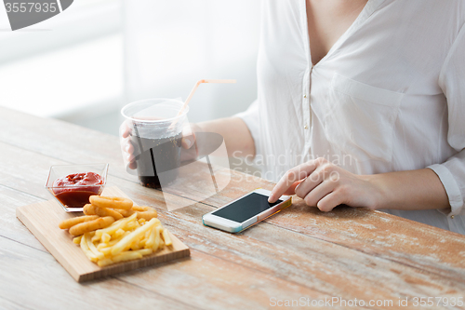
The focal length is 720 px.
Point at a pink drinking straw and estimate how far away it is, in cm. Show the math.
Position in the image: (193, 92)
Edges: (170, 125), (234, 80)
Apparent size = √((234 - 170)² + (125 - 80)²) = 78 px
True size ≈ 10.8 cm
Distance from the camera = focal length × true size / apparent size = 720 × 10.8 / 78 = 99.7 cm
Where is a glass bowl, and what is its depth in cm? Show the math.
Position in the image: (75, 192)
Edges: (51, 193), (107, 172)
Apparent size = √((107 - 51)² + (193 - 172)²) = 60 px
True size ≈ 7.5 cm
Distance from the camera = focal length × true size / apparent size = 720 × 7.5 / 60 = 90.0 cm
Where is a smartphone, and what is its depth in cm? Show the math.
Position in the image: (245, 211)
Edges: (204, 224), (290, 197)
Apparent size = √((290 - 204)² + (224 - 197)²) = 90 px
True size ≈ 11.6 cm
Distance from the camera = focal length × true size / apparent size = 720 × 11.6 / 90 = 92.8 cm
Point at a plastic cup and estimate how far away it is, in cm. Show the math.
Position in the image: (156, 139)
Edges: (154, 99), (158, 187)
Apparent size = √((158 - 154)² + (187 - 99)²) = 88 px
True size ≈ 12.2 cm
Distance from the camera = focal length × true size / apparent size = 720 × 12.2 / 88 = 99.8 cm
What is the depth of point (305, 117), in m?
1.139
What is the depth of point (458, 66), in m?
0.988
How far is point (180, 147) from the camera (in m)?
1.007
